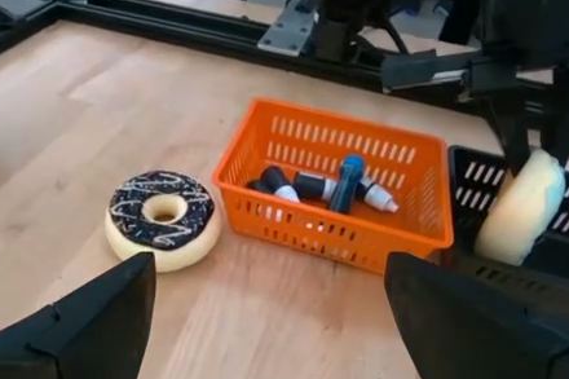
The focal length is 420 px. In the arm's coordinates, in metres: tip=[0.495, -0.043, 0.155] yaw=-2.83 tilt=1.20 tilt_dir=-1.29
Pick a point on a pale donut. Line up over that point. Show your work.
Pale donut: pixel (530, 197)
Spot straight below the gripper: below the picture
Gap right in the picture ≈ 0.181 m
Gap up in the picture ≈ 0.121 m
Picture right, in the arm's axes = (cos(yaw), sin(yaw)) = (cos(-2.83), sin(-2.83)) = (-0.952, -0.307)
Picture up, in the arm's axes = (-sin(yaw), cos(yaw)) = (0.307, -0.952)
Move = gap right * picture right + gap up * picture up = 0.181 * (-0.952, -0.307) + 0.121 * (0.307, -0.952) = (-0.135, -0.171) m
Goal = tip + move = (0.495, -0.043) + (-0.135, -0.171) = (0.360, -0.214) m
Length of the move = sqrt((-0.135)^2 + (-0.171)^2) = 0.218 m
Lined up already (within 0.02 m)? 0.218 >= 0.02, so no
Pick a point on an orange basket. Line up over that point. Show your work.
Orange basket: pixel (298, 137)
Spot straight below the gripper: below the picture
Gap right in the picture ≈ 0.055 m
Gap up in the picture ≈ 0.226 m
Picture right, in the arm's axes = (cos(yaw), sin(yaw)) = (cos(-2.83), sin(-2.83)) = (-0.952, -0.307)
Picture up, in the arm's axes = (-sin(yaw), cos(yaw)) = (0.307, -0.952)
Move = gap right * picture right + gap up * picture up = 0.055 * (-0.952, -0.307) + 0.226 * (0.307, -0.952) = (0.017, -0.232) m
Goal = tip + move = (0.495, -0.043) + (0.017, -0.232) = (0.512, -0.275) m
Length of the move = sqrt(0.017^2 + (-0.232)^2) = 0.233 m
Lined up already (within 0.02 m)? 0.233 >= 0.02, so no
